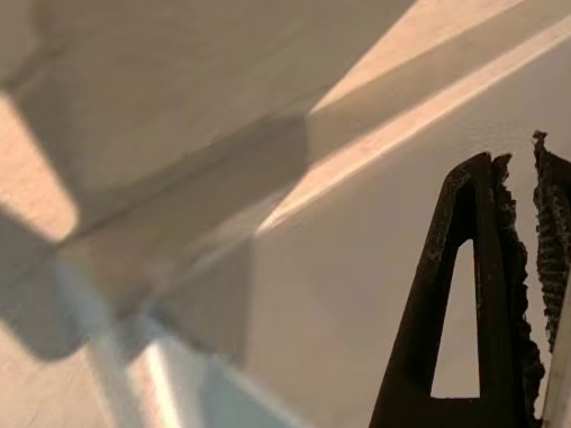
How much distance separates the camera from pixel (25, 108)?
Looking through the camera, pixel (25, 108) is about 0.327 m away.
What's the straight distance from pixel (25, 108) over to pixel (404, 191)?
As the crow flies, pixel (25, 108) to pixel (404, 191) is 0.184 m.
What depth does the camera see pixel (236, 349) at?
Pixel (236, 349) is at a depth of 0.326 m.
